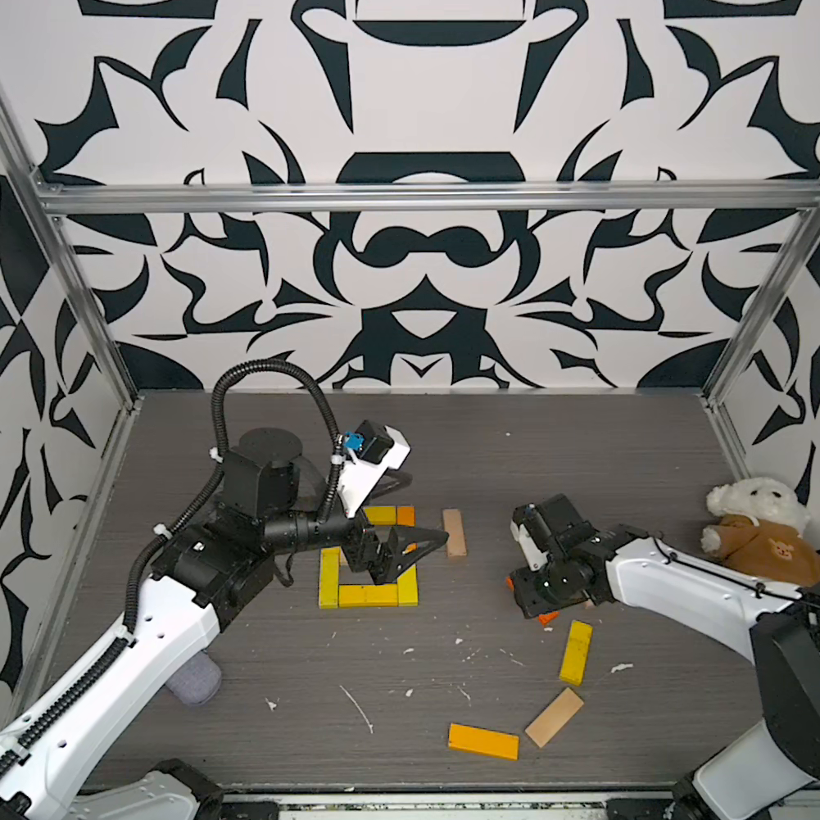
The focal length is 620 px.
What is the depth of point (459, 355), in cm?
122.1
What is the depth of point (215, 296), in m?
1.11
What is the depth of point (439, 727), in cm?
83.9
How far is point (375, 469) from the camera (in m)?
0.59
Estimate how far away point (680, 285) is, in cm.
109.2
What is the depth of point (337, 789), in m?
0.81
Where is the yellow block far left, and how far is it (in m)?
(328, 585), 0.943 m
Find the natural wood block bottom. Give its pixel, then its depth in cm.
(556, 716), 83.9 cm
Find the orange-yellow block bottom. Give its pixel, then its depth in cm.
(481, 742), 82.0 cm
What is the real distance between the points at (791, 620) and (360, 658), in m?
0.58
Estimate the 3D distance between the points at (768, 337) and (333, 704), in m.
0.98
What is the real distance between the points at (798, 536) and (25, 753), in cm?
102.2
